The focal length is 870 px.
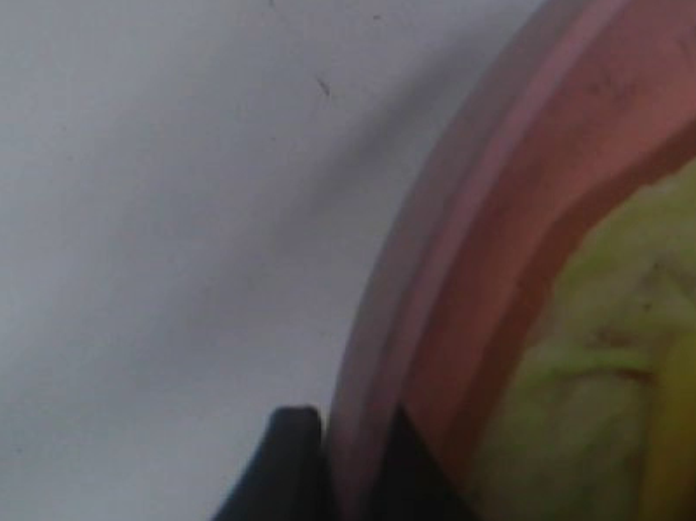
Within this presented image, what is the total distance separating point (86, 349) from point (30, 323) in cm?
1.7

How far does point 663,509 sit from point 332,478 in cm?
4.6

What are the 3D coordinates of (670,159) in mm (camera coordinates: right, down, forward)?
(45, -14, 123)

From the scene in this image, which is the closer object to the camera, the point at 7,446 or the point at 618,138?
the point at 618,138

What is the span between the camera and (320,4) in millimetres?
254

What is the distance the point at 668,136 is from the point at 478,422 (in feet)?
0.157

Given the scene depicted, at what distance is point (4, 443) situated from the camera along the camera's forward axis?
0.243 metres

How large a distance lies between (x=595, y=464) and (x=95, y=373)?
0.167 metres

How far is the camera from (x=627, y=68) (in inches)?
4.67

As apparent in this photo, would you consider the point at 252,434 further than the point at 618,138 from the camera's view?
Yes

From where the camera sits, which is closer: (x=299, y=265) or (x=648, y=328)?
(x=648, y=328)

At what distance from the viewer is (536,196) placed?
0.394 feet

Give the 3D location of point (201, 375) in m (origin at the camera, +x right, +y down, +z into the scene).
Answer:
(-0.044, 0.034, 0.261)

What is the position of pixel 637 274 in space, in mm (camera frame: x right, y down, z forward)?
(39, 2, 120)

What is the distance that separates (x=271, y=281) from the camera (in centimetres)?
26.4

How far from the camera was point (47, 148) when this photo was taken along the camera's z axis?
0.767 ft

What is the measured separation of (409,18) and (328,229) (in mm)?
69

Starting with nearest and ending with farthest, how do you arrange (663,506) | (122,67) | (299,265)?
(663,506), (122,67), (299,265)

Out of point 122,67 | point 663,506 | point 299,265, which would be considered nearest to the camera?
point 663,506

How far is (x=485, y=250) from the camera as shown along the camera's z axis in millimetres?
121

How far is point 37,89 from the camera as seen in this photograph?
23.0 centimetres

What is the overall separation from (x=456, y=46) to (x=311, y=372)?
0.368 feet

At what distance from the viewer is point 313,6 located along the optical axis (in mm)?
254
